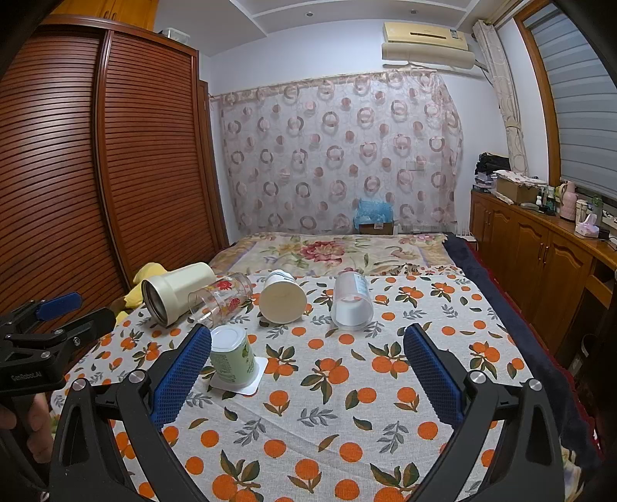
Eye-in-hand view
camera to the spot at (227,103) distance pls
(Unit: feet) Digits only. 6.4
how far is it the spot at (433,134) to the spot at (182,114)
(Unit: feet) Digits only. 6.5
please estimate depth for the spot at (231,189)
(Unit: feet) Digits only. 7.7
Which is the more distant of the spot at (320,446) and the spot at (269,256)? spot at (269,256)
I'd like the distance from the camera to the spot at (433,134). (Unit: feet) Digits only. 5.5
